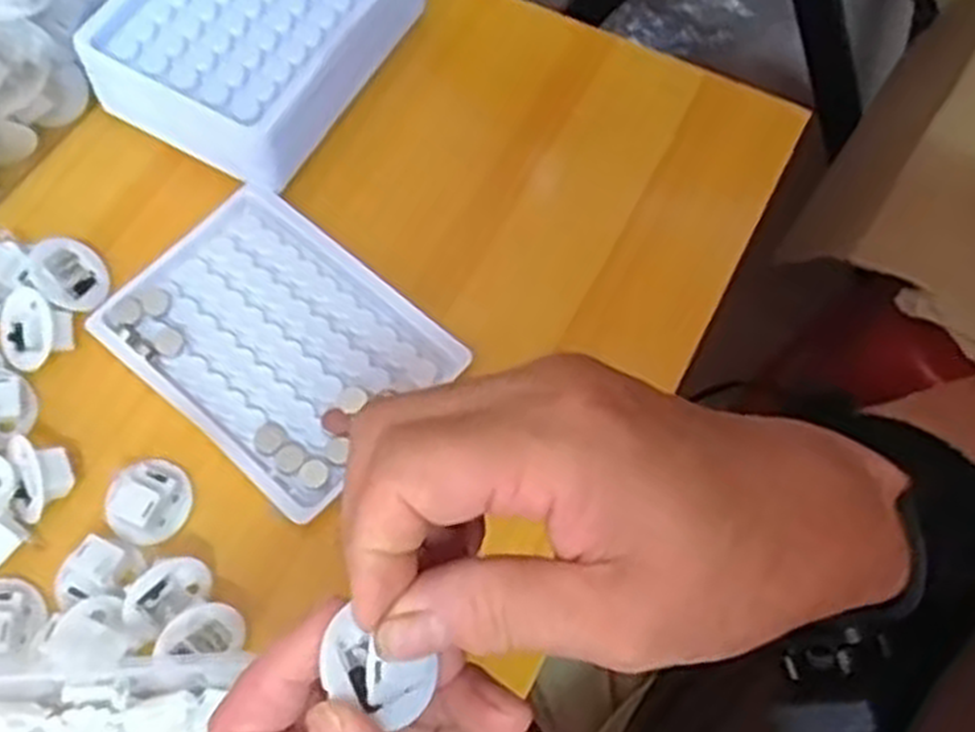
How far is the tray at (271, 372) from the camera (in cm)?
39.5
